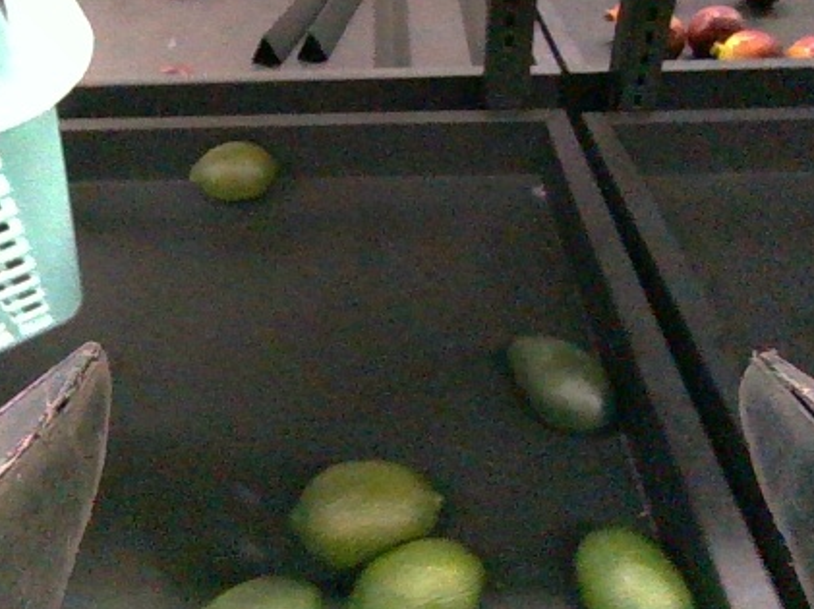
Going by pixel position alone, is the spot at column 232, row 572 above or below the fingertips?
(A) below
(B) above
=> A
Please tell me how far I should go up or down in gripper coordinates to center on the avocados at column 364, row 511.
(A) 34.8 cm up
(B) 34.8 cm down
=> B
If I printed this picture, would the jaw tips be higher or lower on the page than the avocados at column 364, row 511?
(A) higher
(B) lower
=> A
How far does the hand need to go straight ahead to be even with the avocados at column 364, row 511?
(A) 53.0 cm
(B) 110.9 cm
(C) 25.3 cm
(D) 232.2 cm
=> C
